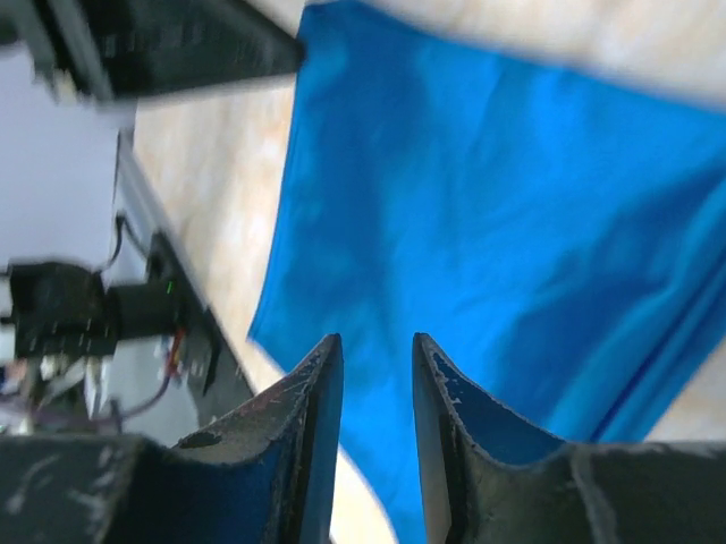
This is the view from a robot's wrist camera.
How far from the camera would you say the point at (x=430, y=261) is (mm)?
Maybe 233 millimetres.
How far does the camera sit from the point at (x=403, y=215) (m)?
It's about 0.245 metres away.
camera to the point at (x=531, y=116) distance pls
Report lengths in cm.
Close to 18.2 centimetres.
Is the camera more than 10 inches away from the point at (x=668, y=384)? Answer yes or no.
No.
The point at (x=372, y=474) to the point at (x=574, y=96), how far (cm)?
My estimate is 22.4 centimetres.
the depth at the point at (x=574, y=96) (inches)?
6.6 inches.
